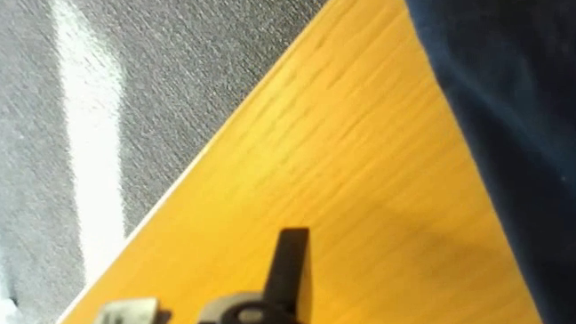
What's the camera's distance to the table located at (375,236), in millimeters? 201 millimetres.
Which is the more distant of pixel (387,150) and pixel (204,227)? Pixel (204,227).
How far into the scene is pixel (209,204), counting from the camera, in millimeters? 237 millimetres.
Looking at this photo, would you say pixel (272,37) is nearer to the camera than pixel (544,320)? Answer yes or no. No.
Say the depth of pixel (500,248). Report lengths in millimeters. 177 millimetres.
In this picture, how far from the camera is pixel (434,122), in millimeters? 176 millimetres.
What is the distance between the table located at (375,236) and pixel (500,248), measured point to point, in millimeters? 40 millimetres.
